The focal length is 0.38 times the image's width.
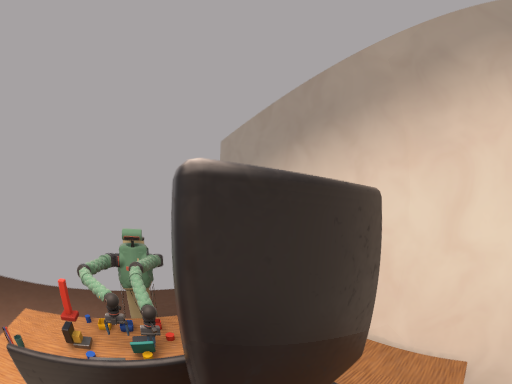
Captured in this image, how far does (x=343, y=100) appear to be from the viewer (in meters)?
1.215

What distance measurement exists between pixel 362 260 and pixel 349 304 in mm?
114

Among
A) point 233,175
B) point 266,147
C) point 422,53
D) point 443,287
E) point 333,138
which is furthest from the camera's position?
point 266,147

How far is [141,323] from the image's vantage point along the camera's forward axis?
38.44 inches

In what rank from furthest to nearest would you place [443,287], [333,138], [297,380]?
[333,138]
[443,287]
[297,380]

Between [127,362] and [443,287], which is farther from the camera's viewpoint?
[443,287]

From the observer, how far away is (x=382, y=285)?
90.0 cm

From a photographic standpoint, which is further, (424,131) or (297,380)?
(424,131)

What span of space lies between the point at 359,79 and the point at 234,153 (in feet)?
6.210

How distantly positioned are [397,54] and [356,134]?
0.657 meters

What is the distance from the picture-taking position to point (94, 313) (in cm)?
171.3

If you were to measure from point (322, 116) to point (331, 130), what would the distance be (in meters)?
0.158

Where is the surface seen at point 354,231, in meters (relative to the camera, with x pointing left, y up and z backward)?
(-0.222, -0.089, -0.398)

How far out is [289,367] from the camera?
0.888 ft

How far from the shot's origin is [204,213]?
0.221 m

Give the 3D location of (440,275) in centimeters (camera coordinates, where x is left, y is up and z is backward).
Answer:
(-94.2, -42.7, -61.5)

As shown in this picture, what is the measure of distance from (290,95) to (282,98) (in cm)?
12.2

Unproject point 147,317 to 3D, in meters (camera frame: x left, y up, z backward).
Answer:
(0.562, -0.650, -0.759)

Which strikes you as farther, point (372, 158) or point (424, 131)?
point (372, 158)

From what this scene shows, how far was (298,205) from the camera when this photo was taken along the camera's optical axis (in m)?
0.304

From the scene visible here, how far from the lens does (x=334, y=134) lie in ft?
4.245

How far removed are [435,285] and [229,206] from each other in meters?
1.139

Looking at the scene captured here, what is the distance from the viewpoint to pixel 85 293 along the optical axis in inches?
84.74
